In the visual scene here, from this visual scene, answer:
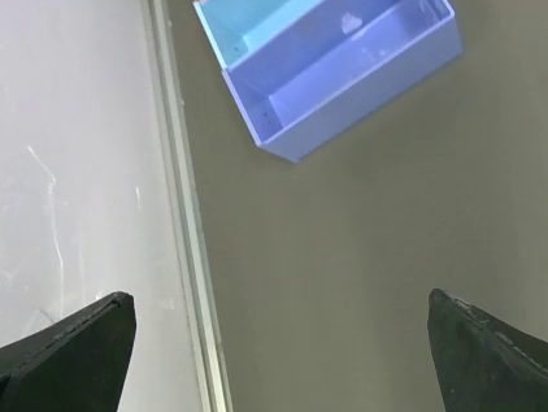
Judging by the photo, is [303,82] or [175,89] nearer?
[303,82]

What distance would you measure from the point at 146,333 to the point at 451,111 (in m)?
0.344

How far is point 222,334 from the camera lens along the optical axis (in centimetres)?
47.6

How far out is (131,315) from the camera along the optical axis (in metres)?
0.147

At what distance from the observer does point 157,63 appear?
0.611 meters

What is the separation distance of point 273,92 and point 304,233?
135 millimetres

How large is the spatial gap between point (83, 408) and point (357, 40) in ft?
1.330

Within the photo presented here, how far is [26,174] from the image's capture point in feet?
1.398

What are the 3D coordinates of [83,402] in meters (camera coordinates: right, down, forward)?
(-0.043, 0.044, 0.110)

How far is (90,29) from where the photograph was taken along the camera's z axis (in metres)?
0.545

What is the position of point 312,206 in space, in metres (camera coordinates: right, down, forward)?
(0.034, 0.000, 0.452)

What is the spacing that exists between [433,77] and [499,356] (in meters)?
0.358

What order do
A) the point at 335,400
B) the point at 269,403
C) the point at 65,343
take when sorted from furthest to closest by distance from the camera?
the point at 269,403, the point at 335,400, the point at 65,343

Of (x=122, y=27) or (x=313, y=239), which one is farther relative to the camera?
(x=122, y=27)

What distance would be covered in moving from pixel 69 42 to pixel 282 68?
0.224m

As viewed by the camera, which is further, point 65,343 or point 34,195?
point 34,195

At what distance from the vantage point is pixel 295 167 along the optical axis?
0.466 m

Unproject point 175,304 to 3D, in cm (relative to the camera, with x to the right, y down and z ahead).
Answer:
(-10.5, 10.6, 53.9)

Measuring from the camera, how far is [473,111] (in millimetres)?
399

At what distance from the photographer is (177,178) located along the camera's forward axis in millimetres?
573

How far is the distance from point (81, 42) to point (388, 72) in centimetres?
32.5

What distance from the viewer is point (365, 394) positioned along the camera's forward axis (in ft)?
1.328

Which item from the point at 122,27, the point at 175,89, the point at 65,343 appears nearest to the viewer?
the point at 65,343
